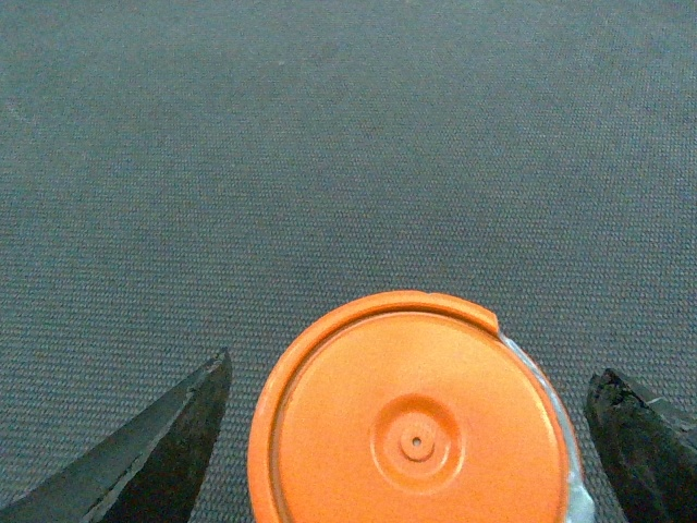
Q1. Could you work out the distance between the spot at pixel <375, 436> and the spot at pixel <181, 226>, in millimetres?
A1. ~141 mm

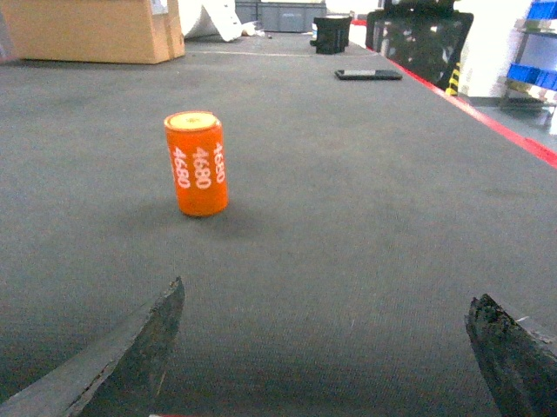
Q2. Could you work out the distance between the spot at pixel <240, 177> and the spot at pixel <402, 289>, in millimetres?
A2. ~216 mm

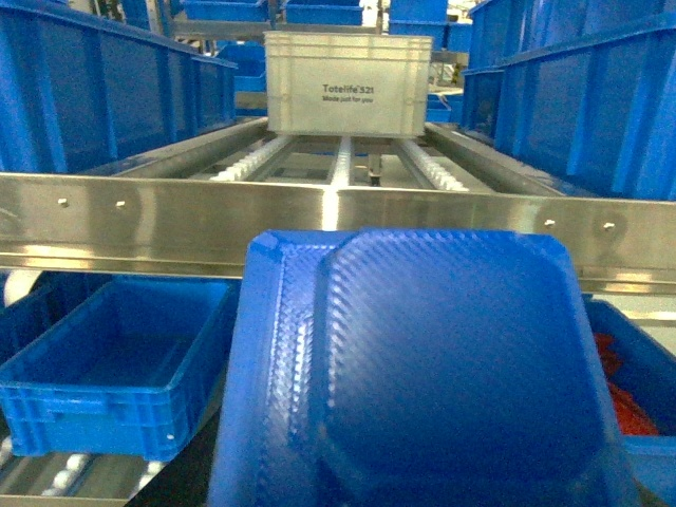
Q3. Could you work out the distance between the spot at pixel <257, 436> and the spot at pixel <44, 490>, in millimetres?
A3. ~873 mm

